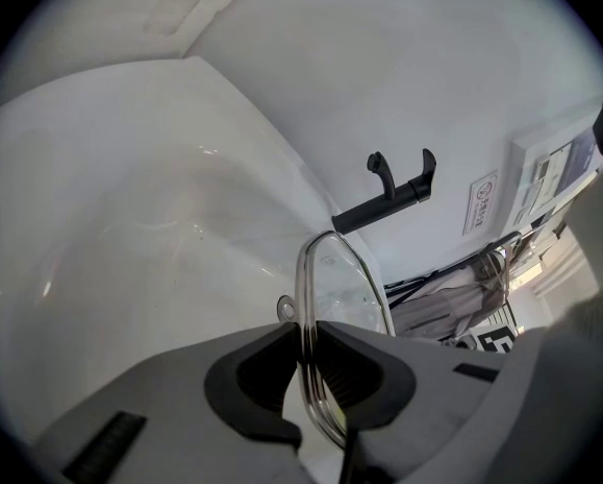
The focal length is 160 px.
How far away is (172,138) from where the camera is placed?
8.9 cm

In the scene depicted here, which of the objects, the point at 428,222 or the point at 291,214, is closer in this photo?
the point at 291,214

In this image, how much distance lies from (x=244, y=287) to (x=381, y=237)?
40.9 cm

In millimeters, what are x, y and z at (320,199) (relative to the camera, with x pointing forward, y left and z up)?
(285, -35, 79)

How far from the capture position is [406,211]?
37.9 cm

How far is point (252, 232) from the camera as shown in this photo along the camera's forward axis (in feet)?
0.70

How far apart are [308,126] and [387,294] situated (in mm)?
739

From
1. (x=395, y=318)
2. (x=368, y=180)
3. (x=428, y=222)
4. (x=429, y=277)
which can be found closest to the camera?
(x=368, y=180)

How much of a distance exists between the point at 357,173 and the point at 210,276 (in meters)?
0.32

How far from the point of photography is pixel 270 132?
0.21 metres

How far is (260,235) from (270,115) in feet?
0.66

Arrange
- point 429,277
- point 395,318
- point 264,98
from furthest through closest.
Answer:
point 395,318
point 429,277
point 264,98

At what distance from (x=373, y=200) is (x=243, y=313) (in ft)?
0.91

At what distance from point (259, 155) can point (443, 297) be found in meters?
1.05

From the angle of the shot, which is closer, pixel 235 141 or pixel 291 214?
pixel 235 141

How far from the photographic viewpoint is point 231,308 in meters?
0.19

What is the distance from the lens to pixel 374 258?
0.52 m

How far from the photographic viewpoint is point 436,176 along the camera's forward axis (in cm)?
29.8

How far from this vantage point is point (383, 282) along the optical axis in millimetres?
676

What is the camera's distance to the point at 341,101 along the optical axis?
0.20 m

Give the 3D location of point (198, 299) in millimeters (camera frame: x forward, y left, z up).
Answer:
(162, 123, -69)

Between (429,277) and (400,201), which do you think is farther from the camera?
(429,277)

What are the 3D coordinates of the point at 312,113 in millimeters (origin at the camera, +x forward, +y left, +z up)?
(220, -18, 216)
